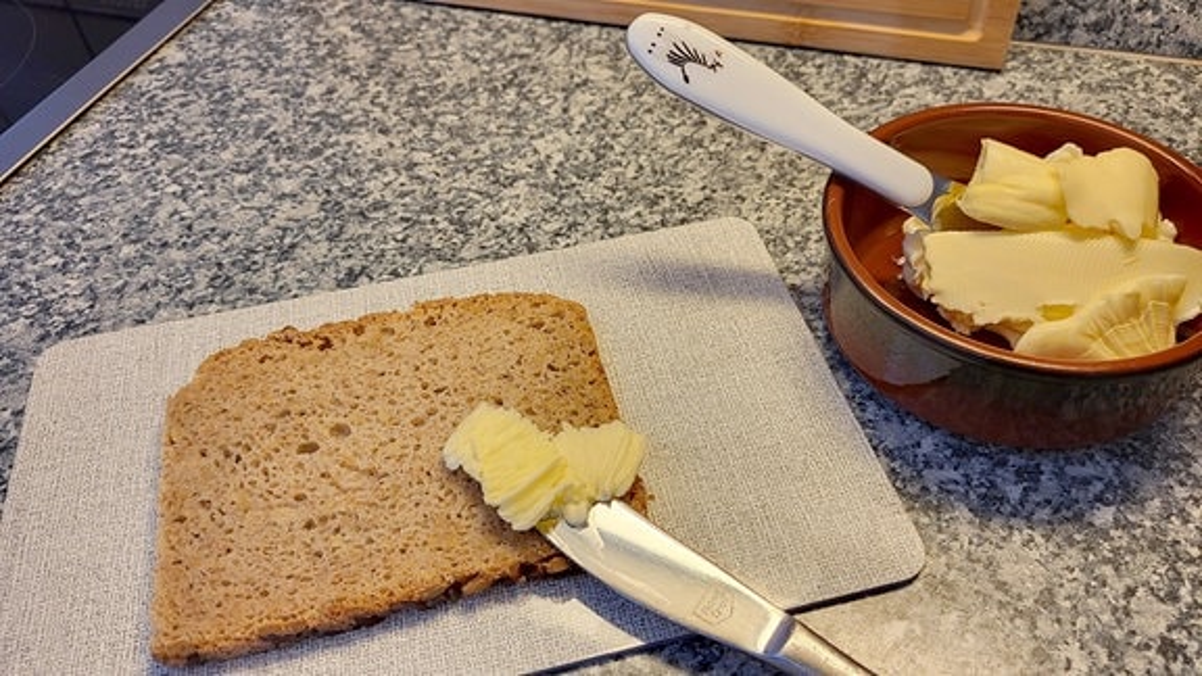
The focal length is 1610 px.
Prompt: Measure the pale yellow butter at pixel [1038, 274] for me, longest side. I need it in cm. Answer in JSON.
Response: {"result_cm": 8.0}

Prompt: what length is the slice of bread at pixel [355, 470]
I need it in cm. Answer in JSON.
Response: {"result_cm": 14.0}

